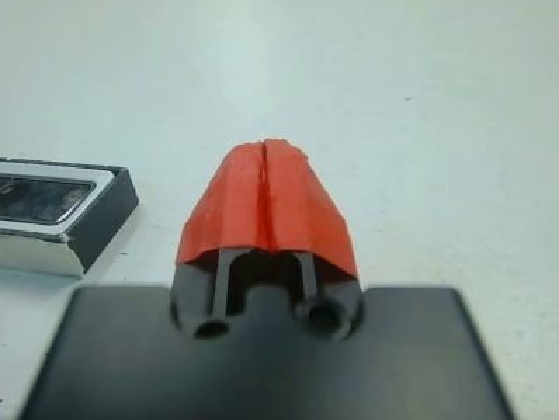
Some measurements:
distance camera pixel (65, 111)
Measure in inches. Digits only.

11.4

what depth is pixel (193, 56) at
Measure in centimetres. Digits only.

34.6

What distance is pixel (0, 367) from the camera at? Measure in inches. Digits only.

5.5

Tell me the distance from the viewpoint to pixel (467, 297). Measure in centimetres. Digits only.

14.7

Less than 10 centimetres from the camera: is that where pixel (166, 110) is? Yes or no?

no

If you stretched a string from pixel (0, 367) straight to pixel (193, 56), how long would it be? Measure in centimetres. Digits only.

27.6

